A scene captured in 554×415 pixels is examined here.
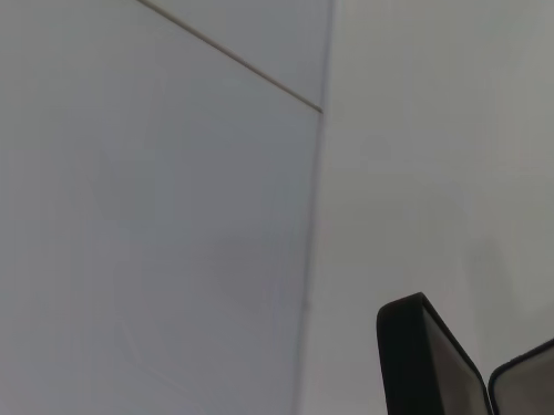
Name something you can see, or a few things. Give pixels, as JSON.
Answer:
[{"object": "black glasses case", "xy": [419, 393]}]

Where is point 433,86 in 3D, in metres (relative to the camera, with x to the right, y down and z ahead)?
(0.096, -0.075, 0.421)

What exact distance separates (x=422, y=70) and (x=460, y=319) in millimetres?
165

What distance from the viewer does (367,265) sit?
41.4 centimetres

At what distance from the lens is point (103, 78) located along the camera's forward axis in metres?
0.35

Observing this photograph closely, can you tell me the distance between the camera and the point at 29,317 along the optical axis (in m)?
0.30

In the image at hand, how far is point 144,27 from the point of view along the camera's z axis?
1.252ft

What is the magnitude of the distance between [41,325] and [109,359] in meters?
0.04

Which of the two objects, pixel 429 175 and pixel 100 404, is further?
pixel 429 175

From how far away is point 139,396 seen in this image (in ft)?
1.10

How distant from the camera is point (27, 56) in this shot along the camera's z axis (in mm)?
325

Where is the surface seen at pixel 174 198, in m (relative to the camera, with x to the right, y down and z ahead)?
(-0.057, -0.005, 0.376)

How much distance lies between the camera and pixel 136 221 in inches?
13.98

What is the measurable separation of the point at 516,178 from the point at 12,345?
0.26m

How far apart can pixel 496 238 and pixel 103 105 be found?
216 mm

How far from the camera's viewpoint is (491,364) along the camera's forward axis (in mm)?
334
